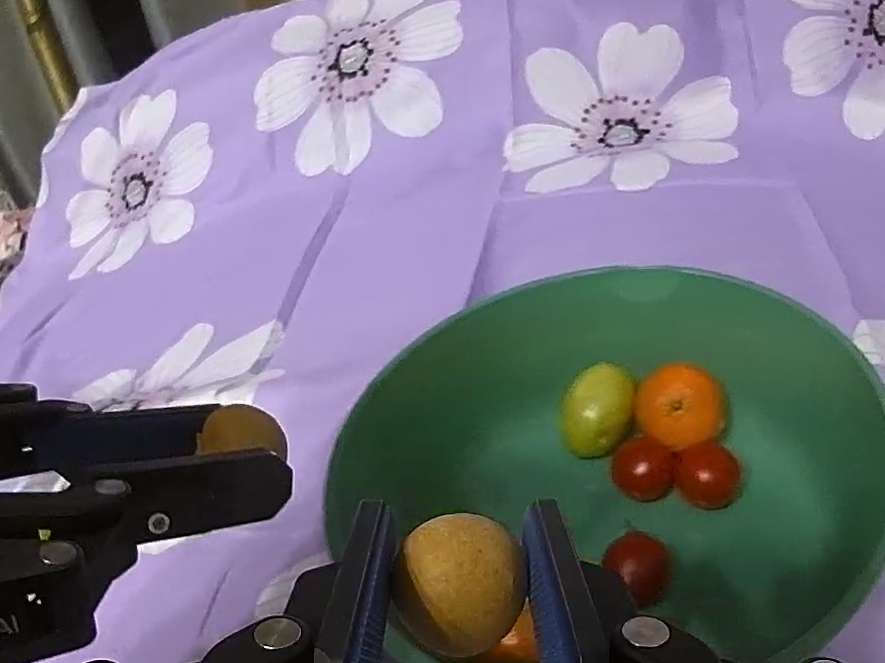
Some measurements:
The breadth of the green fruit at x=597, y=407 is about 1.3 inches.
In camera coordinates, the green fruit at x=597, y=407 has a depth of 11.0 inches.
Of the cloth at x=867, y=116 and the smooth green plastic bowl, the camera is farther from the cloth.
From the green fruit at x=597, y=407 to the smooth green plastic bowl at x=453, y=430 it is 2.7 inches.
